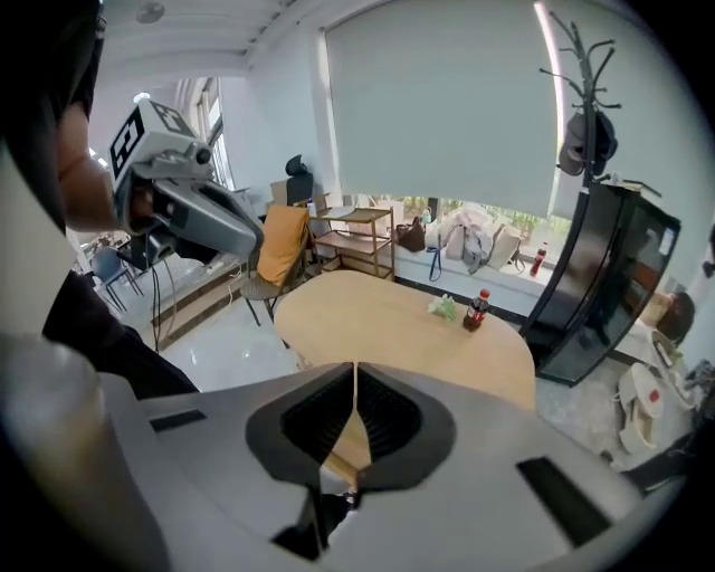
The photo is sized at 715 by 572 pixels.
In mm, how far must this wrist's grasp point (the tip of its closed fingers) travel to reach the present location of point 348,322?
515

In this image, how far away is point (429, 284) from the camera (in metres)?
1.296

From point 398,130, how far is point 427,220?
0.740 metres

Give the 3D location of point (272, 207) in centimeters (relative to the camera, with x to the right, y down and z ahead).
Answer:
(-60.6, -53.0, 105.2)

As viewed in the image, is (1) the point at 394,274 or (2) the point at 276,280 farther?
(1) the point at 394,274

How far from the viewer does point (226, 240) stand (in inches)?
4.45

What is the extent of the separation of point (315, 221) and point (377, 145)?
889 mm

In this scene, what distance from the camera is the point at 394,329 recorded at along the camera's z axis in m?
0.565

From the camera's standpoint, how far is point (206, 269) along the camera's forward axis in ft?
5.471

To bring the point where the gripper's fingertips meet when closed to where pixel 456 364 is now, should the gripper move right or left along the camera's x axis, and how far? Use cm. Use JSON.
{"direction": "right", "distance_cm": 29.7}

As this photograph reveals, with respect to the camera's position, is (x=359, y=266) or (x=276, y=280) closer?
(x=276, y=280)

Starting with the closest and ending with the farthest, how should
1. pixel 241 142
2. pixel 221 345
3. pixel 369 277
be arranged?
1. pixel 369 277
2. pixel 221 345
3. pixel 241 142

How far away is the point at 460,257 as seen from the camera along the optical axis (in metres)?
1.044

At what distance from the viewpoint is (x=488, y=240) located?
90.0 cm

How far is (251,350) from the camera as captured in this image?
3.414ft

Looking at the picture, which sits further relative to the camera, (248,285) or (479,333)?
(248,285)

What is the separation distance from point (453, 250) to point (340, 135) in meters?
1.428

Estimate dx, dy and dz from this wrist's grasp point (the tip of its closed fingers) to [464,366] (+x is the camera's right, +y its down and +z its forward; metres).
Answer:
(0.318, 0.195, 0.309)

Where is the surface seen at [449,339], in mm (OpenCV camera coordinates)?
(304, 188, 503)

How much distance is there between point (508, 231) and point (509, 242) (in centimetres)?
7.4

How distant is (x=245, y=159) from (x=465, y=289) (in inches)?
131.01

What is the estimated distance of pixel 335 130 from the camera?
1260 millimetres

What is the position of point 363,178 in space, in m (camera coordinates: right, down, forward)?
(0.050, -0.953, 1.391)

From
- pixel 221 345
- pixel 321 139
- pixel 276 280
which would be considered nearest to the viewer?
pixel 276 280

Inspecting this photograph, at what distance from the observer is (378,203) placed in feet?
5.866

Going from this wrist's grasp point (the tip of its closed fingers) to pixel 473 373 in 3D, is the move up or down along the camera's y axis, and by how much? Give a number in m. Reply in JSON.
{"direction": "down", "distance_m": 0.209}

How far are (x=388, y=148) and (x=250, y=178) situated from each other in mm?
2225
